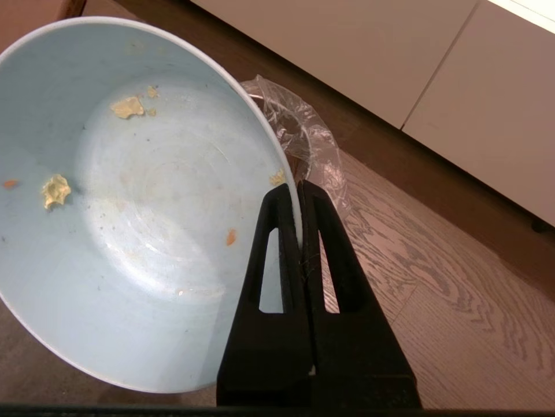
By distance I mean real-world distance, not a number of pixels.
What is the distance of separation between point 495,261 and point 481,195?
0.148 meters

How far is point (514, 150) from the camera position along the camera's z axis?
2.033ft

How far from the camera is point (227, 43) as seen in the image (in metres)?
1.003

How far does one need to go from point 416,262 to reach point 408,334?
0.143 meters

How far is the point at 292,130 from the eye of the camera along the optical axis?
1.697 ft

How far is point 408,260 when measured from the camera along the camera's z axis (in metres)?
0.769

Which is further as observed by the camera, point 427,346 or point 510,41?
point 427,346

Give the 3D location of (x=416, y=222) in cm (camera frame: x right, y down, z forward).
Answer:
(29.3, 3.1, 80.3)

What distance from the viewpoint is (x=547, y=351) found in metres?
0.721

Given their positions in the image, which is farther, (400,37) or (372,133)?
(372,133)

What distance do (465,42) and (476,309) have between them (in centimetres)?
49.4

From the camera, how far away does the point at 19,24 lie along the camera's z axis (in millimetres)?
896

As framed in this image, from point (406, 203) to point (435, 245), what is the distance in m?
0.106

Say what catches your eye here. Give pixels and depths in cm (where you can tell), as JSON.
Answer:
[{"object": "trash bin", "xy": [306, 139], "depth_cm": 50.9}, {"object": "dish", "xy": [119, 202]}]

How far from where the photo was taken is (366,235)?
78.6 cm

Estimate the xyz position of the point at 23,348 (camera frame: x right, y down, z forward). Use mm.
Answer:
(-461, 255, 659)

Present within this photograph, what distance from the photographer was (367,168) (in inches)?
33.44
